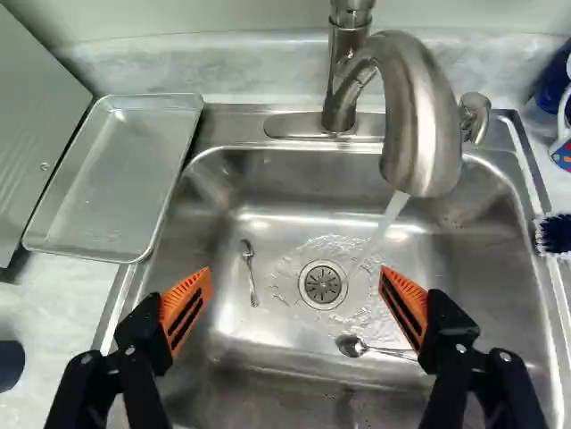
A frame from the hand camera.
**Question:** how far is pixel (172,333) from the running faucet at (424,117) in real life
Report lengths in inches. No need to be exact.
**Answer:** About 8 inches, straight-line.

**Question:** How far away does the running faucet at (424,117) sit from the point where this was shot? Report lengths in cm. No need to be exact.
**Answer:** I'd estimate 13 centimetres.

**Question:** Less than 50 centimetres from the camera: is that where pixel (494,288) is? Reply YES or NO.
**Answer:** YES.

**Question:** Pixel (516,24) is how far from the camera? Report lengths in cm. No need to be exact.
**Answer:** That's 27 centimetres.

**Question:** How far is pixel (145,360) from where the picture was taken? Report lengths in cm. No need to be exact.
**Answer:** Looks like 10 centimetres.

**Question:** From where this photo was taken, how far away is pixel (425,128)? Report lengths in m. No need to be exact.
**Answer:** Estimated at 0.13 metres.

